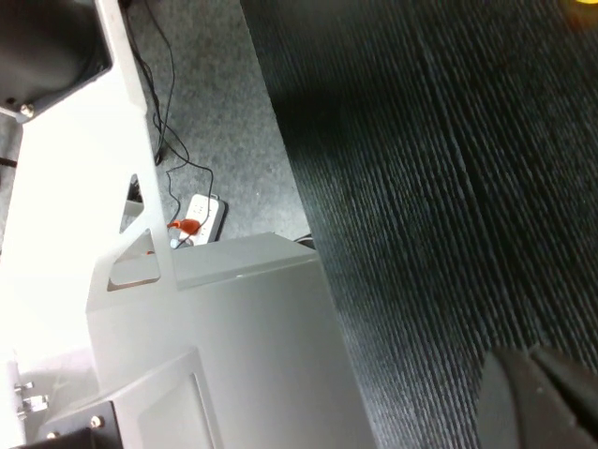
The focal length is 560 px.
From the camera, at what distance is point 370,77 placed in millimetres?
456

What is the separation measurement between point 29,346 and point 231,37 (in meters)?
0.959

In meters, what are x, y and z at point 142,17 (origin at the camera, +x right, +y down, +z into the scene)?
(-0.399, -0.531, 1.464)

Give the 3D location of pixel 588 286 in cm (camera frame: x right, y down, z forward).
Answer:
(18.9, 4.1, 37.7)

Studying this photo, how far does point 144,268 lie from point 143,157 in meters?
0.183

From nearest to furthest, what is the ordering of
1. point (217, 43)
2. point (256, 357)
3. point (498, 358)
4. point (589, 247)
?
point (498, 358), point (589, 247), point (256, 357), point (217, 43)

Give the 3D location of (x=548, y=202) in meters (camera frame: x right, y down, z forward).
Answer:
(0.170, -0.015, 0.391)

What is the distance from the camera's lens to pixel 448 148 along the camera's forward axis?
16.65 inches

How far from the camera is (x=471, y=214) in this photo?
41.1 cm

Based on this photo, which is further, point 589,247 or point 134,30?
point 134,30

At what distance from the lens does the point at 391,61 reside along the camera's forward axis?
0.450m

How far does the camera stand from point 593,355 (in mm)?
373

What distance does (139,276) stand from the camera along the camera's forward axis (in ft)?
2.058

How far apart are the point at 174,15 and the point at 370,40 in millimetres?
1094

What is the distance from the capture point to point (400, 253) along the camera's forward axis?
0.431 m

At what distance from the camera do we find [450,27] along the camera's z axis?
1.421 ft

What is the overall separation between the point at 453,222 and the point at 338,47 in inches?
6.86

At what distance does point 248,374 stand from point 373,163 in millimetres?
383

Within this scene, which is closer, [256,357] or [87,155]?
[87,155]

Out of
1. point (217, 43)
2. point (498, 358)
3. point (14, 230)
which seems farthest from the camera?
point (217, 43)

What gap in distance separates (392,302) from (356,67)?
0.627 feet

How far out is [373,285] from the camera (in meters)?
0.437

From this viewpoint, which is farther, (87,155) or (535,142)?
(87,155)
